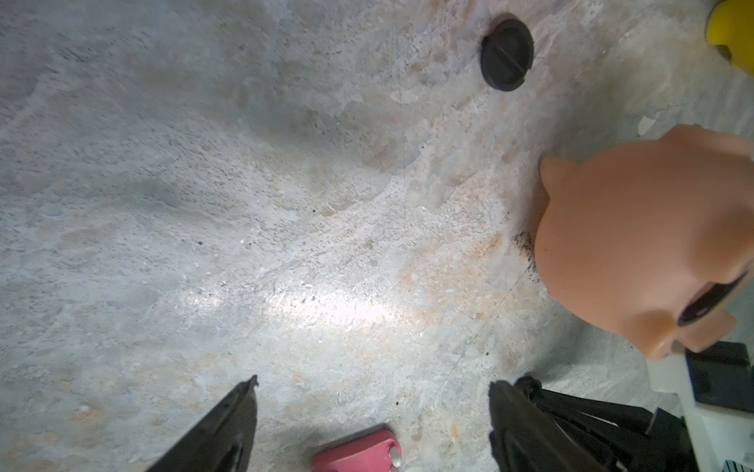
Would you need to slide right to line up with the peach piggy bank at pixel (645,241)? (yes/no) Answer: Yes.
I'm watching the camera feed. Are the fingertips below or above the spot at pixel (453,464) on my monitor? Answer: Above.
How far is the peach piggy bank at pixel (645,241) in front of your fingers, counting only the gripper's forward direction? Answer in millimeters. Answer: 59 millimeters.
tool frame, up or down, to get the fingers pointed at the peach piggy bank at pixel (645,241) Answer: Up.
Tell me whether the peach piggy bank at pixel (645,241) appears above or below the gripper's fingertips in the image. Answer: Above.
